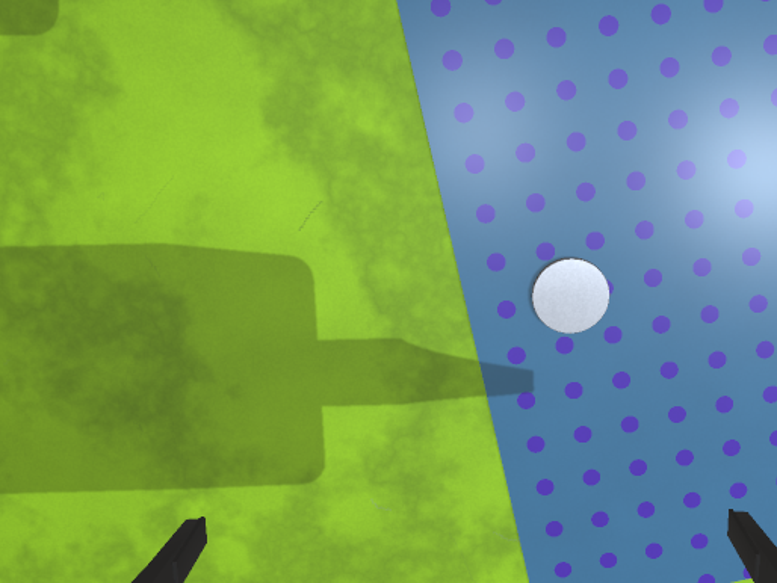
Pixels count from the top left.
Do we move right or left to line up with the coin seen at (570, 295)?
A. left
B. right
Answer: B. right
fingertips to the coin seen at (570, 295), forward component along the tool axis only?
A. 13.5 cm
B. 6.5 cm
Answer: B. 6.5 cm
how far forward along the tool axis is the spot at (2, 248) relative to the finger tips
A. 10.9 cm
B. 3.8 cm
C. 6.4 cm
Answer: C. 6.4 cm
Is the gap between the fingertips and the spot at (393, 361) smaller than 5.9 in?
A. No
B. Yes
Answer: B. Yes
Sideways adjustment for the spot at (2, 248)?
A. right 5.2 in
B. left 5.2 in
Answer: B. left 5.2 in
